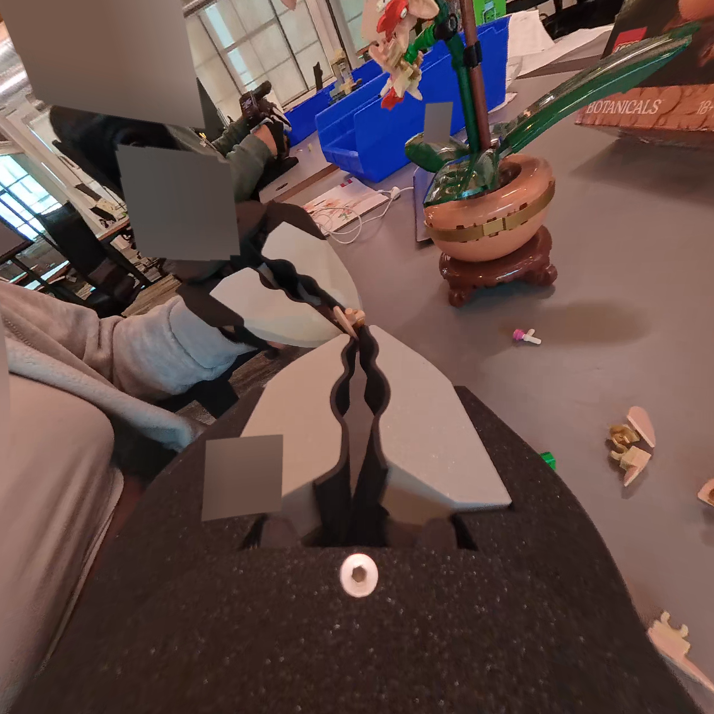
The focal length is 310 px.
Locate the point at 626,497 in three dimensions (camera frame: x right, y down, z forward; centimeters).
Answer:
(11.0, 5.7, 12.4)

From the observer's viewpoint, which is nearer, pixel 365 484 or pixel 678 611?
pixel 678 611

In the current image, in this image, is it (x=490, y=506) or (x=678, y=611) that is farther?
(x=678, y=611)

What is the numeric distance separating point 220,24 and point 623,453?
7.500 metres

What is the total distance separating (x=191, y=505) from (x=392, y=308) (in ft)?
0.777

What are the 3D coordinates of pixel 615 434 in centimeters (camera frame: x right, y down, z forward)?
(11.3, 3.4, 13.3)

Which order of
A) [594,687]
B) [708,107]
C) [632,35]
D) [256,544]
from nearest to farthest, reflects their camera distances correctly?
[594,687], [256,544], [708,107], [632,35]

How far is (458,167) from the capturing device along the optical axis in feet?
0.612

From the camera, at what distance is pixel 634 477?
126 millimetres

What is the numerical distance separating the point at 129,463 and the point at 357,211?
42.1cm

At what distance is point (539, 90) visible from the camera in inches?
19.80

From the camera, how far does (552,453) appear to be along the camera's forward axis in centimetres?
14.6

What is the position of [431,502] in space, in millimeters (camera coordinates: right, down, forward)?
(16, 30, 64)

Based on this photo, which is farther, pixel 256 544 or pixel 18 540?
pixel 18 540

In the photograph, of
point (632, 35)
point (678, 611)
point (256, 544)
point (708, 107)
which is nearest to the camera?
point (256, 544)

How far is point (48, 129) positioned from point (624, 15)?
652.7 cm

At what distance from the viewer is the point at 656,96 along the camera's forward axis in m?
0.227

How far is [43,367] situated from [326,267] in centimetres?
25.0

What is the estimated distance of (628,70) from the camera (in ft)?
0.480

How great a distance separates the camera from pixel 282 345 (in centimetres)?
27.8

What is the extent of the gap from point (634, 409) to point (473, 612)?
0.466ft

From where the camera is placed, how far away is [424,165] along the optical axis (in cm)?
20.6

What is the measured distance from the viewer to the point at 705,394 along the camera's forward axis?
135 millimetres
